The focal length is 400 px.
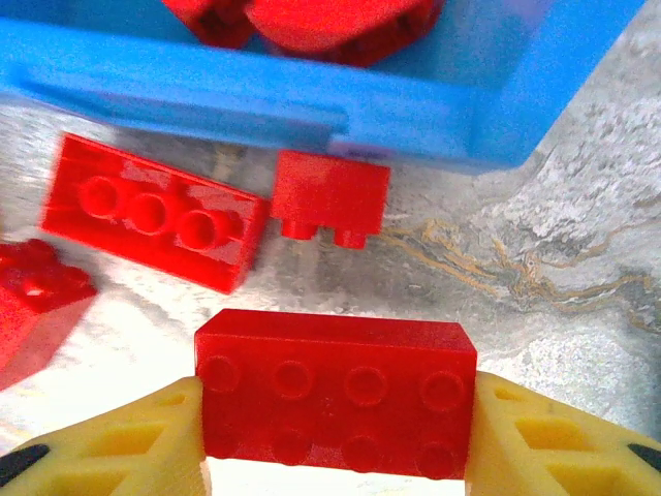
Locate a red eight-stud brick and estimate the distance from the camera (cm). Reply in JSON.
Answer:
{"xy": [336, 397], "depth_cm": 8.3}

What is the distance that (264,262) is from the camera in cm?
14.6

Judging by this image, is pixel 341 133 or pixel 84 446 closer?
pixel 84 446

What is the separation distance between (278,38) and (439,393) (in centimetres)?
9.6

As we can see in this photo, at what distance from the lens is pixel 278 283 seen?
0.482 feet

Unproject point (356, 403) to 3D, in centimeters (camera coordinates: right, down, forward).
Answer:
(0.5, 3.1, 8.1)

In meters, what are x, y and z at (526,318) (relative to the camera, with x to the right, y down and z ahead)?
(0.070, 0.025, 0.145)

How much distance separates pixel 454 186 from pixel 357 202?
0.149ft

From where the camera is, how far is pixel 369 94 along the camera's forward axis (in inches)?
3.42

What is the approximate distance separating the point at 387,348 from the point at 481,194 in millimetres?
82

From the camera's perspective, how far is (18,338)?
0.12 metres

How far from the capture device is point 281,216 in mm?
115

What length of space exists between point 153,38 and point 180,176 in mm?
49

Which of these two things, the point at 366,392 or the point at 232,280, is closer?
the point at 366,392

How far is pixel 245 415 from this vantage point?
8.4 centimetres

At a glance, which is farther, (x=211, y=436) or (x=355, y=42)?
(x=355, y=42)

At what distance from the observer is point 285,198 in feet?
0.38

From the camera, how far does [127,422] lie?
0.07m
